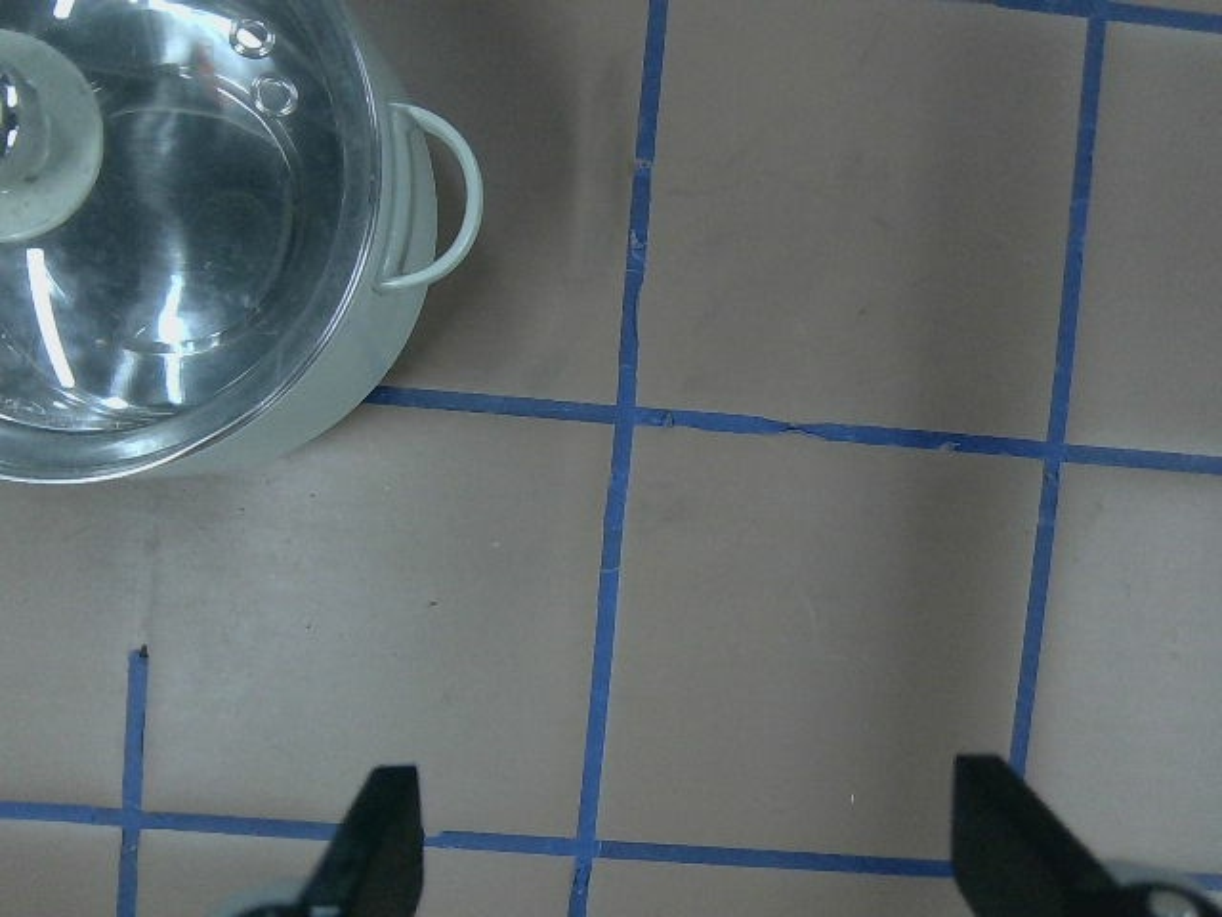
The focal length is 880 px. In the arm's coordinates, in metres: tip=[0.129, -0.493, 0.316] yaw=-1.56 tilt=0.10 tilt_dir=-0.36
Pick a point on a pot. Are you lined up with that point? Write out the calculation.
Pot: at (382, 325)
Spot straight below the gripper: (618, 566)
Offset right in the image ≈ -0.104 m
Offset up in the image ≈ 0.117 m
Image right, in the arm's axes = (cos(yaw), sin(yaw)) = (cos(-1.56), sin(-1.56)) = (0.011, -1.000)
Image up, in the arm's axes = (-sin(yaw), cos(yaw)) = (1.000, 0.011)
Move = offset right · image right + offset up · image up = -0.104 · (0.011, -1.000) + 0.117 · (1.000, 0.011) = (0.116, 0.105) m
Goal = tip + move = (0.129, -0.493) + (0.116, 0.105) = (0.245, -0.388) m
Distance to move = √(0.116² + 0.105²) = 0.156 m
Lined up (within 0.02 m)? 0.156 ≥ 0.02, so no
